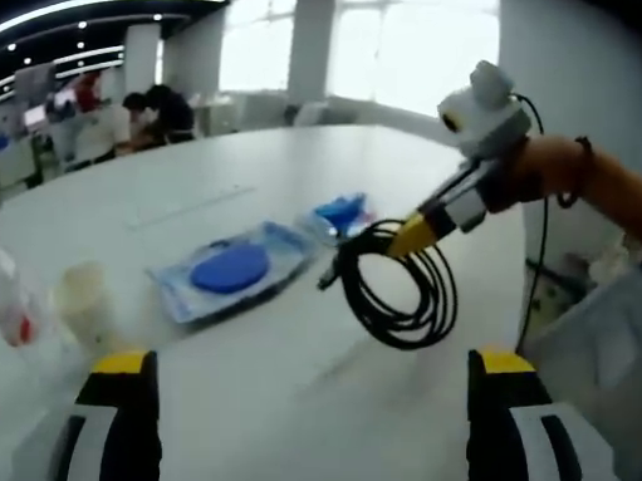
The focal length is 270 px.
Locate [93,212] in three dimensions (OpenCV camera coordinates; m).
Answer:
(-0.480, -0.059, 0.410)

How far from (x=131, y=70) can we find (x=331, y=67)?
410.1 cm

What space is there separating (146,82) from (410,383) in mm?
5915

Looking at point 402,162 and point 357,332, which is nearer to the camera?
point 357,332

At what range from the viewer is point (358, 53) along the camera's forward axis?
223.1cm

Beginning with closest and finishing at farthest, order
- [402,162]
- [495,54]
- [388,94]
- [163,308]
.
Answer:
[163,308] < [402,162] < [495,54] < [388,94]

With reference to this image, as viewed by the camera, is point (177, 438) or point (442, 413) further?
point (442, 413)

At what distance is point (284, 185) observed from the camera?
60.6 cm

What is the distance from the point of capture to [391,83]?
217.7cm

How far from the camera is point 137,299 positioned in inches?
10.18

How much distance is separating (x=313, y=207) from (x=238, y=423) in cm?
40.9

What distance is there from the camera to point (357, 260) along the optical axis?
0.212m

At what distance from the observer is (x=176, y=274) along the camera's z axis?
293 mm

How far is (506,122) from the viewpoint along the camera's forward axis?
0.163 metres

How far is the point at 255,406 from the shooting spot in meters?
0.186

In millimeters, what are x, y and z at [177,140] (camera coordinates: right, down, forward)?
(-1344, -955, 2132)

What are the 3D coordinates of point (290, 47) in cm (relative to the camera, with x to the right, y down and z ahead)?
(-33.8, -232.3, 257.6)

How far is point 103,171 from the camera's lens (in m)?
0.620

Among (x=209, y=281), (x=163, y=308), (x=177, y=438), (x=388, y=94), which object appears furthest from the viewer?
(x=388, y=94)

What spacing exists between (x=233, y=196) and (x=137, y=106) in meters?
1.930

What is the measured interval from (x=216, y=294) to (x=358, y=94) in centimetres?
271.3

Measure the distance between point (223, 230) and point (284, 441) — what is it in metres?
0.328

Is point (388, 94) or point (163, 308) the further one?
point (388, 94)
